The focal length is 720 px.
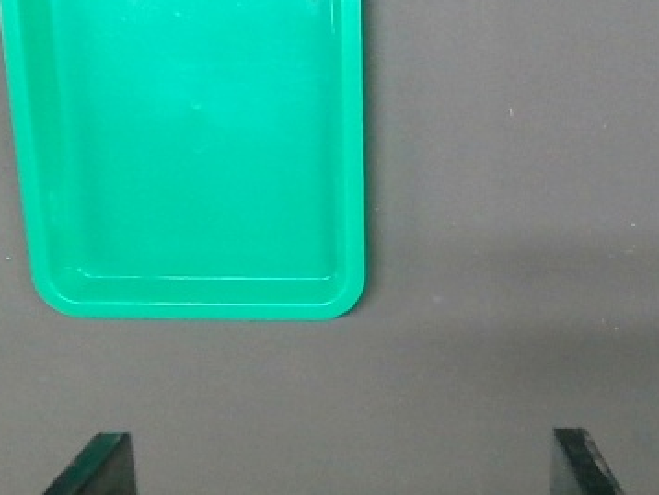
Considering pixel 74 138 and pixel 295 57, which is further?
pixel 74 138

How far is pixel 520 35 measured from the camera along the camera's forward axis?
20.23 inches

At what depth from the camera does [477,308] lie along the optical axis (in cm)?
57.5

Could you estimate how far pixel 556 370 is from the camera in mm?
582

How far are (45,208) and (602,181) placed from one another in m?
0.434

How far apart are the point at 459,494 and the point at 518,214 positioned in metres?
0.253

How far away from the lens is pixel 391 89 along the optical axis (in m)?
0.536

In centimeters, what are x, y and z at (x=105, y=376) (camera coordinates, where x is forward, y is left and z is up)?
(63.3, 19.0, -10.9)

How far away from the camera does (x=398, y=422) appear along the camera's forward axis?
61.2cm

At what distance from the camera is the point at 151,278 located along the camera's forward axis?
600mm

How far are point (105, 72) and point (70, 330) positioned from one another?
220 millimetres

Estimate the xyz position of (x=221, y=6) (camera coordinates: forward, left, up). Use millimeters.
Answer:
(534, 80, 181)

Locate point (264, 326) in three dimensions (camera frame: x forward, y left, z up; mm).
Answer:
(603, 53, -65)

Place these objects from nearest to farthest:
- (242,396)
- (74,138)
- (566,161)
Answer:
(566,161) < (74,138) < (242,396)

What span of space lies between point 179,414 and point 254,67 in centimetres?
30.4

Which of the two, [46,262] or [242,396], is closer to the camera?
[46,262]

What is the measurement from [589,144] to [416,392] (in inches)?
9.75

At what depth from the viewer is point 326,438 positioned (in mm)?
624

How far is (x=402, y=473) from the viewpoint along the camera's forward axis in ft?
2.050

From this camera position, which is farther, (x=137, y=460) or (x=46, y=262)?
(x=137, y=460)

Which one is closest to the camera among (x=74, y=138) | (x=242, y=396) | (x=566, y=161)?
(x=566, y=161)

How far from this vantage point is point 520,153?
537 mm

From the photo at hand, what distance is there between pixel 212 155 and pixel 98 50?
0.117 meters
